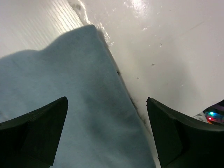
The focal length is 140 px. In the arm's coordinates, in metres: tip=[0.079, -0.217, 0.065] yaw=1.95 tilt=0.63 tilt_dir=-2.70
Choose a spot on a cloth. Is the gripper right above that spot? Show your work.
Cloth: pixel (70, 90)
Where the gripper would land: (110, 88)
Gap right in the picture ≈ -0.057 m
Gap up in the picture ≈ -0.002 m
Picture right, in the arm's axes = (cos(yaw), sin(yaw)) = (cos(1.95), sin(1.95)) = (-0.370, 0.929)
Picture up, in the arm's axes = (-sin(yaw), cos(yaw)) = (-0.929, -0.370)
Move = gap right · picture right + gap up · picture up = -0.057 · (-0.370, 0.929) + (-0.002) · (-0.929, -0.370) = (0.023, -0.052) m
New position = tip + move = (0.079, -0.217) + (0.023, -0.052) = (0.102, -0.269) m
Length of the move = √(0.023² + (-0.052)²) = 0.057 m
Lined up (within 0.02 m)? 0.057 ≥ 0.02, so no
